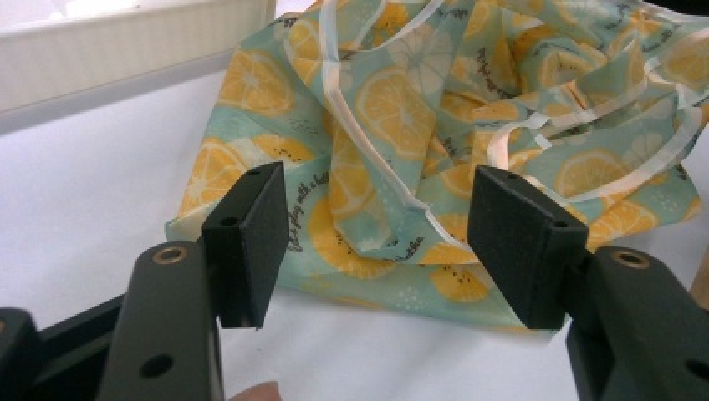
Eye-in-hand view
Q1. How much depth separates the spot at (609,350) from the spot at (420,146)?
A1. 101 millimeters.

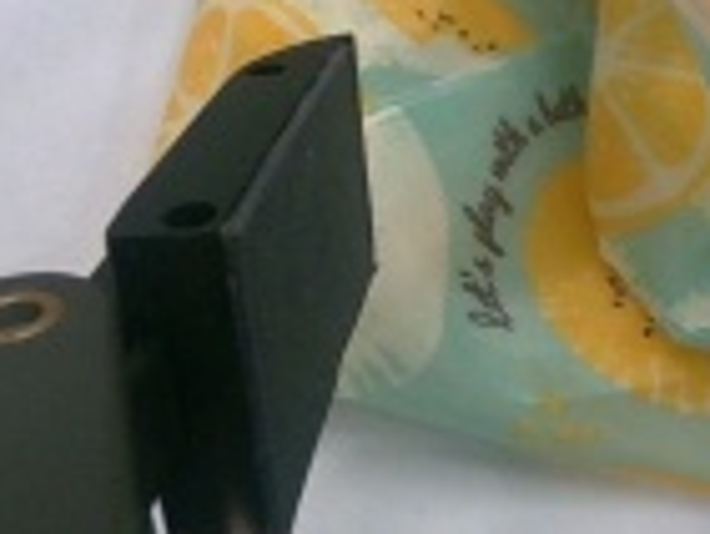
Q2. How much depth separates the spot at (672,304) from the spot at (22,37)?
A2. 29 millimeters.

